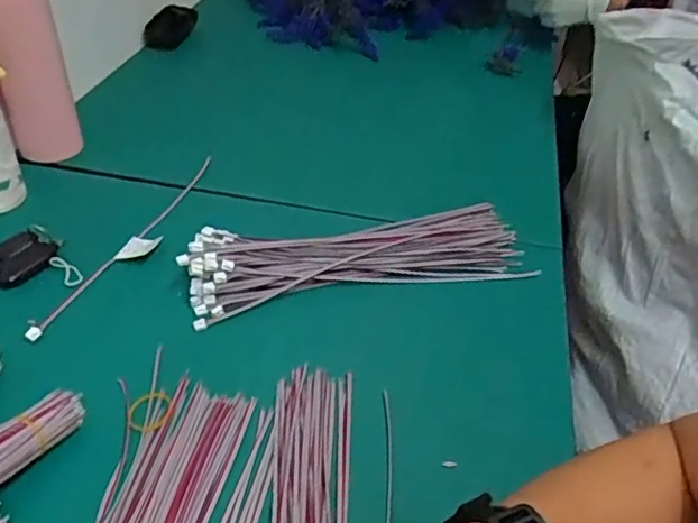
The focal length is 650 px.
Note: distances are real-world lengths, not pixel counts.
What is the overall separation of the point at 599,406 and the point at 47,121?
0.689 meters

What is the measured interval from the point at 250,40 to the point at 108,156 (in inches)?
13.89

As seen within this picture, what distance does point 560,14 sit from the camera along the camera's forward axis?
3.183 ft

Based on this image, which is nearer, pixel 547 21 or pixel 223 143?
pixel 547 21

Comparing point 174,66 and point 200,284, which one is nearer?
point 200,284

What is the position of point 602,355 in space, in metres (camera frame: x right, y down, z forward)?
(0.290, 0.107, 0.739)

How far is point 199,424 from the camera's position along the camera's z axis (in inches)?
17.98

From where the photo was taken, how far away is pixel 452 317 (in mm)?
595

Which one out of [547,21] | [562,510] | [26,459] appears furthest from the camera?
[547,21]

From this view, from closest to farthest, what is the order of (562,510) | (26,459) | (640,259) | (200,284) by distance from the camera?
1. (562,510)
2. (26,459)
3. (200,284)
4. (640,259)

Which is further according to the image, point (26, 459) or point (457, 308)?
point (457, 308)

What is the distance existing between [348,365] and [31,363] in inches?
10.51

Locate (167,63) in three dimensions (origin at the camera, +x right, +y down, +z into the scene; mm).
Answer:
(-281, -307, 1001)

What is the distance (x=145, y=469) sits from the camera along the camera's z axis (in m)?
0.429

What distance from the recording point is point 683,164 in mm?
656

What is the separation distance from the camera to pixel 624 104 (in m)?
0.771

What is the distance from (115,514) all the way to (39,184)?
0.395 m

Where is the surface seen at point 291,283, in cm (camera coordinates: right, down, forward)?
(-5.0, 1.9, 55.9)

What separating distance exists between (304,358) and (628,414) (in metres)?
0.372

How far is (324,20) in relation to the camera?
96.9 centimetres

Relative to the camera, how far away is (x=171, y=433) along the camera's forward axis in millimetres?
453

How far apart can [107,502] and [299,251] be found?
0.254 m

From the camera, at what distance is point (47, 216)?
0.662 m
